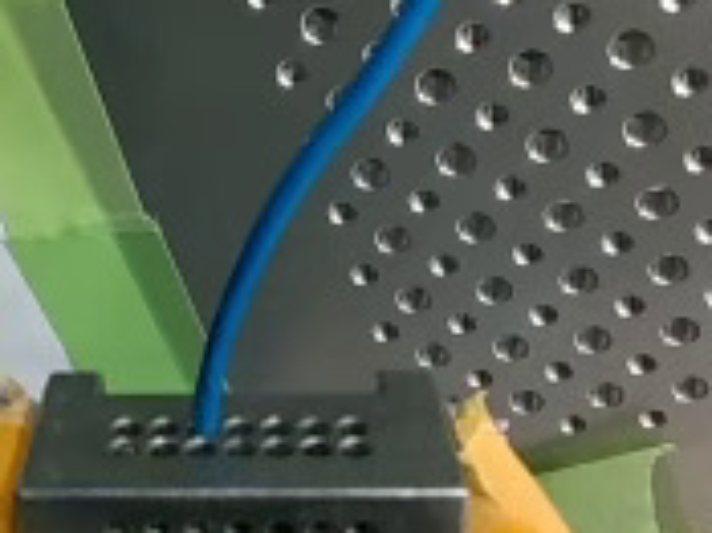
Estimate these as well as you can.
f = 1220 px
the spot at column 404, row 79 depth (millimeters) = 272
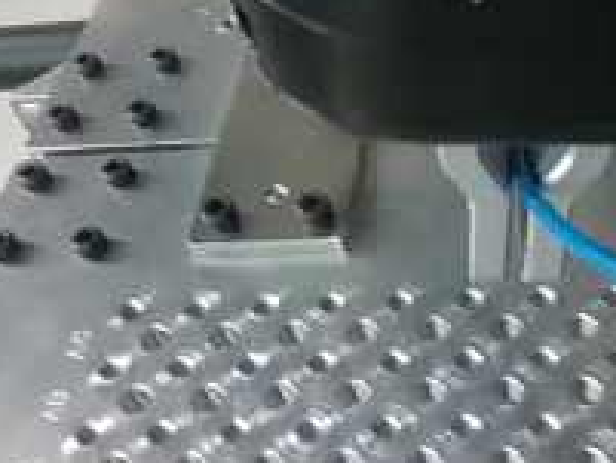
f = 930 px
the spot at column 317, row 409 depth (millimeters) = 246
